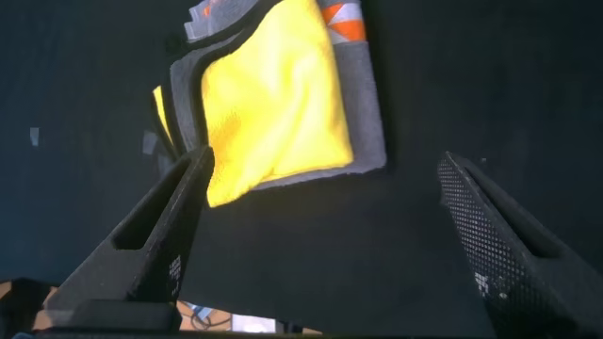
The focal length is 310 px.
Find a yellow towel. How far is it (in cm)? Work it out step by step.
Position in the image: (270, 92)
Endpoints: (204, 111), (339, 86)
Span in the image = sqrt((339 - 204)**2 + (111 - 86)**2) = 137 px
Actual span ~ 11.1 cm
Depth = focal length * actual span / span in the image = 310 * 11.1 / 137 = 25.1 cm
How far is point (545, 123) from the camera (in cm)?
25.5
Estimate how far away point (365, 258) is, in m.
0.319
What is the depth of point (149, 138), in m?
0.378
